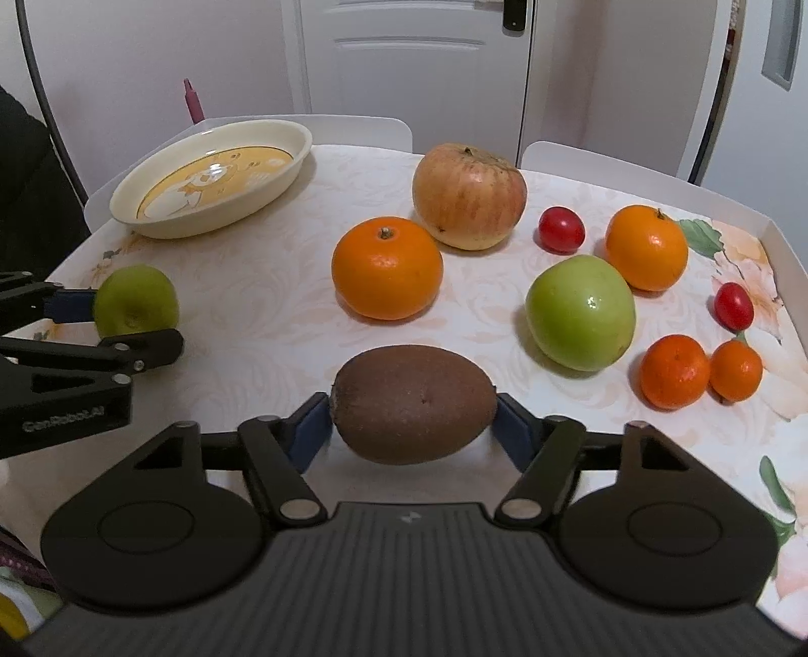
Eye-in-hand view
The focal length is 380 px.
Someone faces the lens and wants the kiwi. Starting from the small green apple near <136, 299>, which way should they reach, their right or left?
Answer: Left
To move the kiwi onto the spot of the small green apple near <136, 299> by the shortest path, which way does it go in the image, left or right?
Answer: Left
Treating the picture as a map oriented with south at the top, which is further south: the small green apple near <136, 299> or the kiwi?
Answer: The small green apple
